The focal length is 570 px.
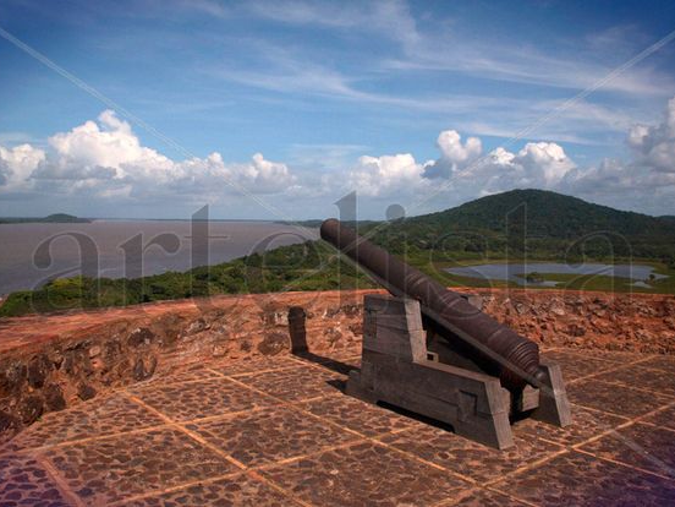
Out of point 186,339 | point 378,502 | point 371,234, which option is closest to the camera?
point 378,502

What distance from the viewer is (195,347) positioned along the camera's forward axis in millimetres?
6537

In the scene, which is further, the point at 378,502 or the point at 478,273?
the point at 478,273

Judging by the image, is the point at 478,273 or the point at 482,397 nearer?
the point at 482,397

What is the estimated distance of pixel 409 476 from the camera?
3754mm

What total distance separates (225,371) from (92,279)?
707cm

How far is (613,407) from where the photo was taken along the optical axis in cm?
552

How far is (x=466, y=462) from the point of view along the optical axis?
159 inches

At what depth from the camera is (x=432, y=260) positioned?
545 inches

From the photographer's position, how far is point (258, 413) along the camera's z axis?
16.3ft

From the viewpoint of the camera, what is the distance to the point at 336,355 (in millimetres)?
7535

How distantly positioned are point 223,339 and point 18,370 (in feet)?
8.87

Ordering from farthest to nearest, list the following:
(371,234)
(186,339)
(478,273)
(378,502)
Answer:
(478,273) → (371,234) → (186,339) → (378,502)

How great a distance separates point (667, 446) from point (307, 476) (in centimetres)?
290

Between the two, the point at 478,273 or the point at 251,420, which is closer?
the point at 251,420

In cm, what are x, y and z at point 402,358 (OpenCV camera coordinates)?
(58, 92, 504)

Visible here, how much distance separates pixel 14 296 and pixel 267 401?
635cm

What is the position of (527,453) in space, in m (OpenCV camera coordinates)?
(1.41, 1.48, 4.25)

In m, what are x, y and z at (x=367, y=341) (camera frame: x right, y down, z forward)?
(0.28, 0.82, 5.38)

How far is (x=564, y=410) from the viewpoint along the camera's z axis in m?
4.88

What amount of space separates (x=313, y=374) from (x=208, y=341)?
131 cm

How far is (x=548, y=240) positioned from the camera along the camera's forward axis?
75.6 ft

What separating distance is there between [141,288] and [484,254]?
35.2 ft
